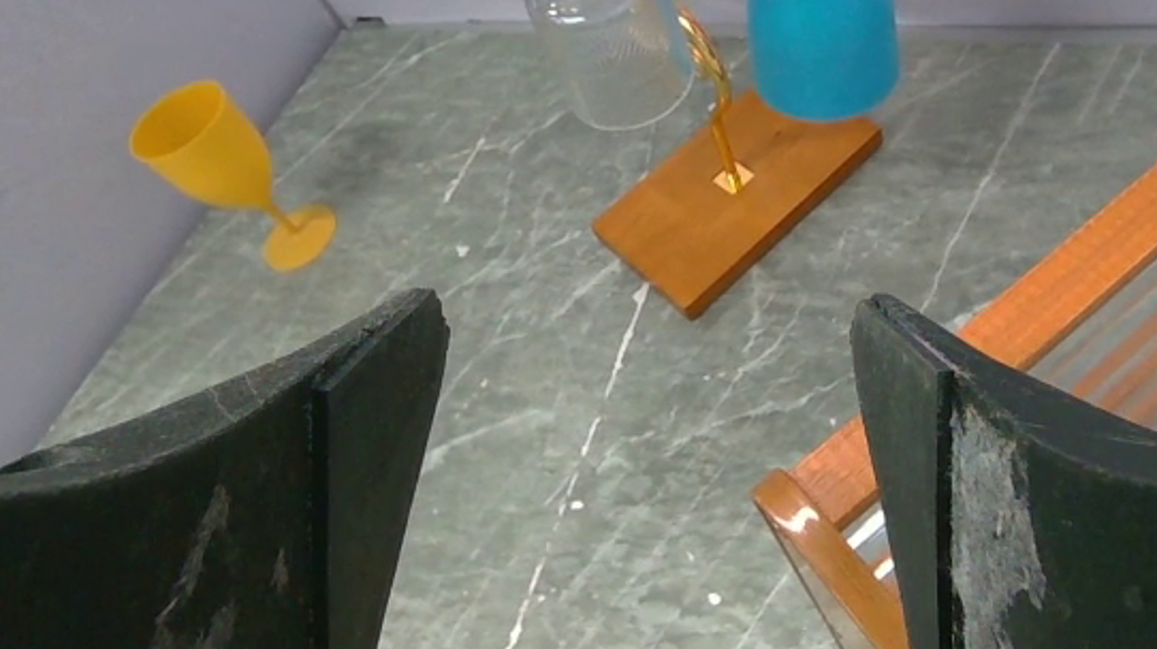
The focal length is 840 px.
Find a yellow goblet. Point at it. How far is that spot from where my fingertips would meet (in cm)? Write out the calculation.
Where the fingertips would meet: at (662, 302), depth ≈ 14.9 cm
Yellow goblet: at (197, 137), depth ≈ 64.2 cm
Ahead = object depth - fingertip depth = 64.2 - 14.9 = 49.3 cm
Right of the fingertips ≈ -36.8 cm
Down from the fingertips ≈ -7.0 cm
Straight-line distance = sqrt(ahead^2 + right^2 + down^2) = sqrt(49.3^2 + (-36.8)^2 + (-7.0)^2) = 61.9 cm
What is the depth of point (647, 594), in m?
0.51
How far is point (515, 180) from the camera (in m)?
0.76
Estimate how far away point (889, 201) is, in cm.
63.6
